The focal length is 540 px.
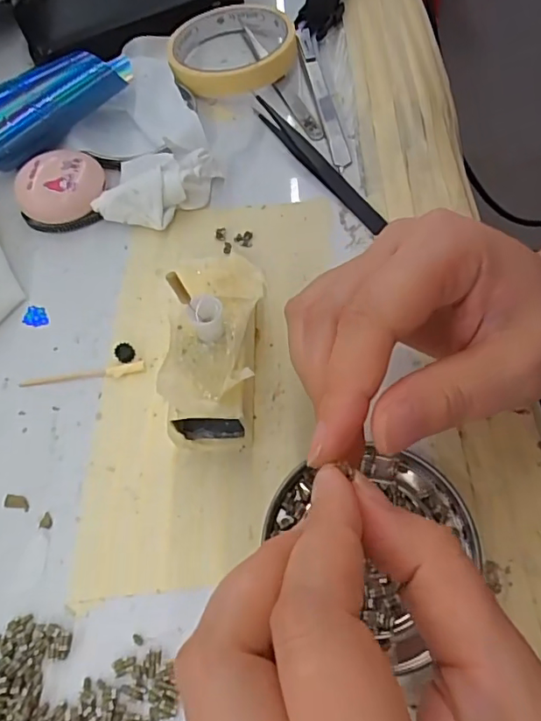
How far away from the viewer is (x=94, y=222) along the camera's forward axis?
0.30 metres

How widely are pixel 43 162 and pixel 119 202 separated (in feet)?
0.17

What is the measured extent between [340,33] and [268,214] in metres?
0.18

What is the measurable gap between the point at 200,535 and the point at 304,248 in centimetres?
15.0

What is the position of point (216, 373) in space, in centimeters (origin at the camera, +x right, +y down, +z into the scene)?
(-2.1, 0.5, 21.8)

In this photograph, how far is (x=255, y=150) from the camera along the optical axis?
0.33m

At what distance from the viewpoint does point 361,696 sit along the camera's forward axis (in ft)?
0.33

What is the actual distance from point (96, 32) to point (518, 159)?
144.9 cm

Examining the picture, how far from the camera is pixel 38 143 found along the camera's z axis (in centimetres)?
31.5

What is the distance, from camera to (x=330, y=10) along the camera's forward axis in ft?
1.21

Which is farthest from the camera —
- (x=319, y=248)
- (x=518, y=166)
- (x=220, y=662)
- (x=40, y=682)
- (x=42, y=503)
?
(x=518, y=166)

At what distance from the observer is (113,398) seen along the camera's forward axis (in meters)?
0.25

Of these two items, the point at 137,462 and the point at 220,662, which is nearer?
the point at 220,662

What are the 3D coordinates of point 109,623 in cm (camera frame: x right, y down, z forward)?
(-6.0, 9.8, 21.1)

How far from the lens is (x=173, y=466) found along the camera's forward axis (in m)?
0.24

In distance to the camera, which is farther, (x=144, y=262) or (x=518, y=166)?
(x=518, y=166)

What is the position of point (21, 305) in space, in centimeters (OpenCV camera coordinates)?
(-12.9, -2.9, 28.1)

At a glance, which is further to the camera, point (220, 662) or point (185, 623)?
point (185, 623)

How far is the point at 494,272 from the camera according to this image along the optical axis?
0.16m

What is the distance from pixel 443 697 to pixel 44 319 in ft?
0.78

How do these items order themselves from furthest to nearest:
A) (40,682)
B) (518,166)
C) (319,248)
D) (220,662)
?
(518,166) → (319,248) → (40,682) → (220,662)

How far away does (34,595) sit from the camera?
0.22 metres

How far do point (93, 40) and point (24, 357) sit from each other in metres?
0.24
